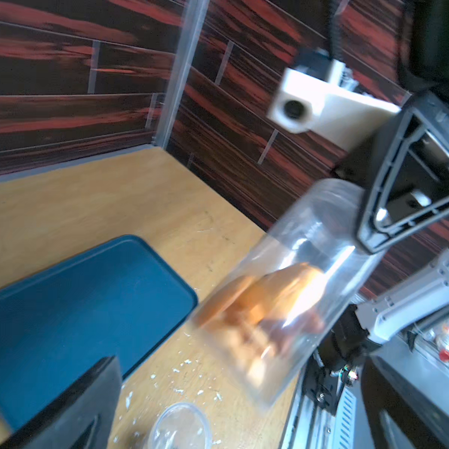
Looking at this frame, how far are the fingertips from the blue tray @ x=106, y=304?
(A) 16.3in
(B) 9.6in
(C) 27.8in
(A) 16.3in
